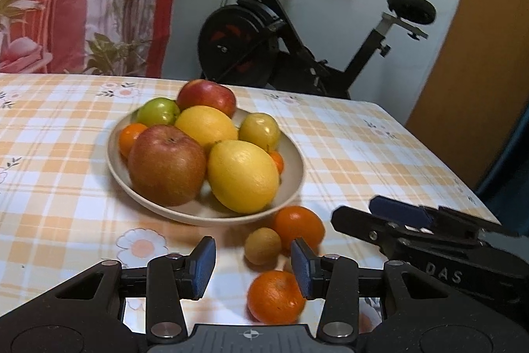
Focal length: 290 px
Compared to the green fruit seen at (158,111), is the small brownish kiwi-like fruit seen at (262,246) more to the left or to the right in this photo?
right
Which horizontal direction does the yellow-green fruit seen at (260,131) take toward the green fruit seen at (158,111) in this image, right or left?
left
quick one: does the green fruit seen at (158,111) move right or left to get to the orange mandarin?
right
Against the yellow-green fruit seen at (260,131), is the small brownish kiwi-like fruit seen at (262,246) farther from or nearer to the camera? Reply farther or closer.
closer
With respect to the picture, does the orange mandarin head down or up to reach the green fruit seen at (158,111)?
up
Determine if the beige bowl seen at (293,180) sits right or left of the green fruit seen at (158,111) in the picture.
right
Check this for me: is the small brownish kiwi-like fruit seen at (262,246) narrower than 0.04 m?
yes
